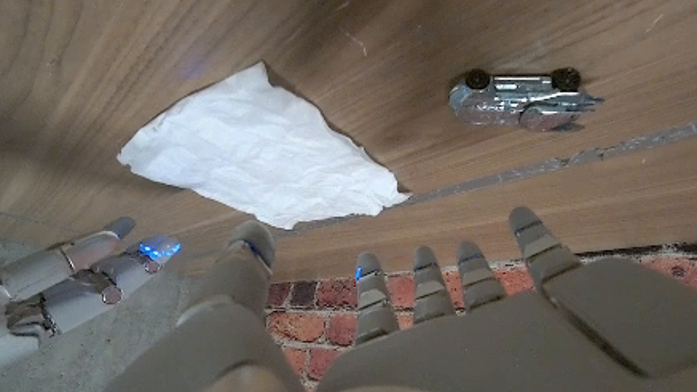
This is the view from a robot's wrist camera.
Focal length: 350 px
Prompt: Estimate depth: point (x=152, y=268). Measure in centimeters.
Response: 29.5

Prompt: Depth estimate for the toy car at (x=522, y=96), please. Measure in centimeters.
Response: 18.4

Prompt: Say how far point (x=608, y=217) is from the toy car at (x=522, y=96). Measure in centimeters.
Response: 24.4

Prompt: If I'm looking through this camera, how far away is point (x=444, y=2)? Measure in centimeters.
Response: 15.9

